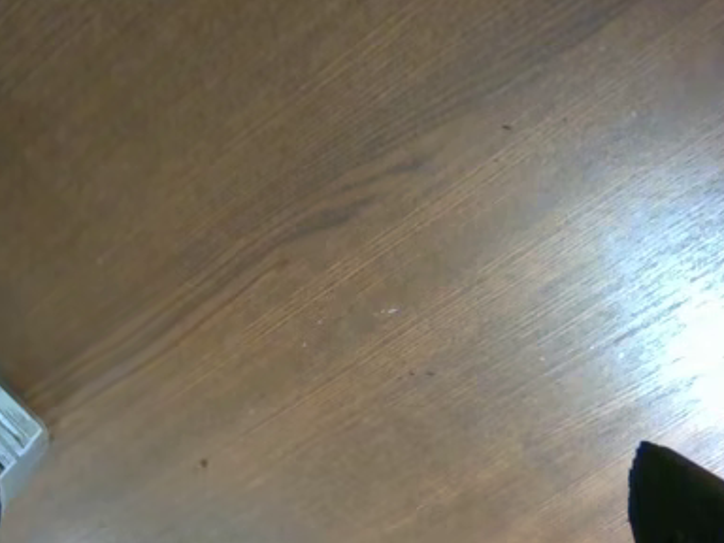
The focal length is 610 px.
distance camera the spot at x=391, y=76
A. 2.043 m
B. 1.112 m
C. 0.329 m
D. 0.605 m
C.
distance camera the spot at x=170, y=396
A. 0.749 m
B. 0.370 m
B.
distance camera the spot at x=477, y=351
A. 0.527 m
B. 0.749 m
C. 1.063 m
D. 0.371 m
D.
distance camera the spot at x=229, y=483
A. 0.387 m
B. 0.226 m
A.
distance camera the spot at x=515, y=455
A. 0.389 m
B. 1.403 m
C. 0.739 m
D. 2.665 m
A.
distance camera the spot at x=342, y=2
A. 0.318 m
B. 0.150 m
A.
